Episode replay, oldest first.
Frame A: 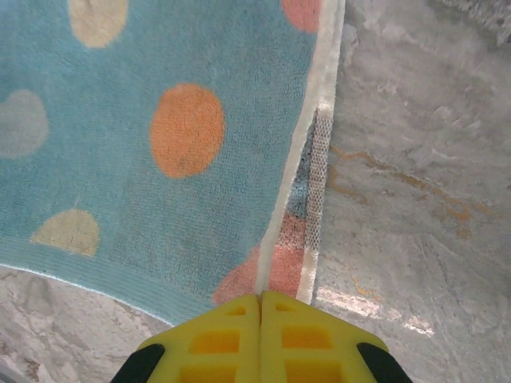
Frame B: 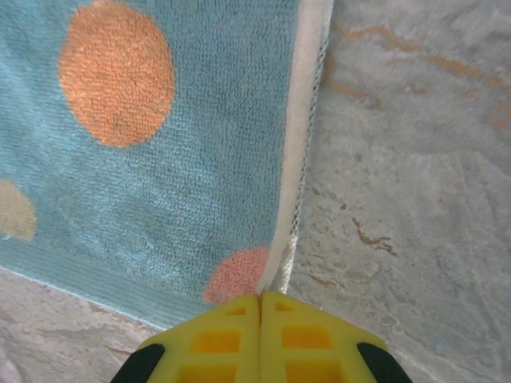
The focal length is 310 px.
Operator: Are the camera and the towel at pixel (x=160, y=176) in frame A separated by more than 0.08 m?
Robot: yes
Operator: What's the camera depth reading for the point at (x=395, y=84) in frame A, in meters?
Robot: about 0.122 m
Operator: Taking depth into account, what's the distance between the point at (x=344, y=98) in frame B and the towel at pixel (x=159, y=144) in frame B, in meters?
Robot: about 0.060 m
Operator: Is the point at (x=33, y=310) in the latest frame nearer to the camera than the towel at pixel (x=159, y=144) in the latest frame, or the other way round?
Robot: the towel at pixel (x=159, y=144) in the latest frame
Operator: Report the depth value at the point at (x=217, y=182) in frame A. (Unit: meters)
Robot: about 0.145 m
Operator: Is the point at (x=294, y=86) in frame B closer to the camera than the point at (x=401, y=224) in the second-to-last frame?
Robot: yes
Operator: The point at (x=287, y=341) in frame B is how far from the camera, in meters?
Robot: about 0.071 m
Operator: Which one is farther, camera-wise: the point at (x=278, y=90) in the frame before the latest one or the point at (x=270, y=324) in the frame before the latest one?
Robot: the point at (x=278, y=90) in the frame before the latest one
